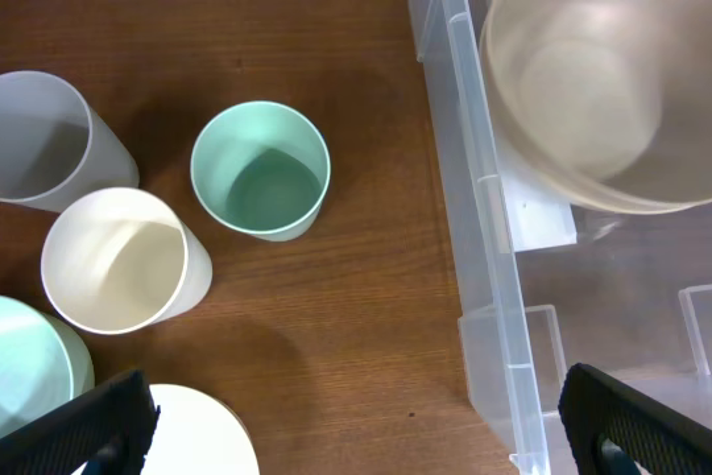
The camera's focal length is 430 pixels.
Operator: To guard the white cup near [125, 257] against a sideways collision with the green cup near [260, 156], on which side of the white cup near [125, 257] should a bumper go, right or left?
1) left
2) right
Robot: 2
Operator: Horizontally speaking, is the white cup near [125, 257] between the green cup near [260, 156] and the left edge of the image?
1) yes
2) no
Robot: 1
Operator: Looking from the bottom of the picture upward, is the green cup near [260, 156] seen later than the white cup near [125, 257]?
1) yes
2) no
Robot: 1
